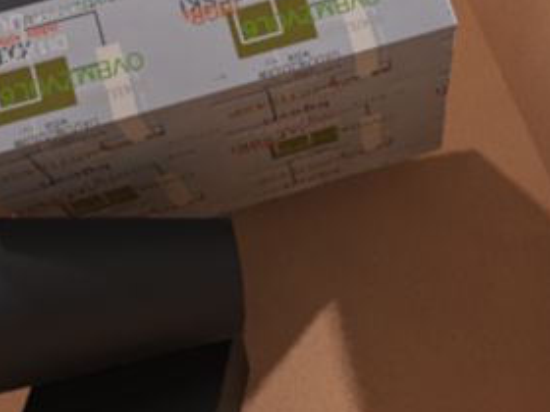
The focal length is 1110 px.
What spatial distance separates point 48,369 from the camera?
446mm

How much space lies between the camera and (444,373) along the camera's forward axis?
20.29 inches

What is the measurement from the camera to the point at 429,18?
43.0 centimetres

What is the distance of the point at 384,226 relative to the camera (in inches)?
22.70

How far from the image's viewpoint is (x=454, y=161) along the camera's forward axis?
0.601 m

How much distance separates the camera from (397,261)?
56.1 centimetres

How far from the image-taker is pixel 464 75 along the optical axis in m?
0.645

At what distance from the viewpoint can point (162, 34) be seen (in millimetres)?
439
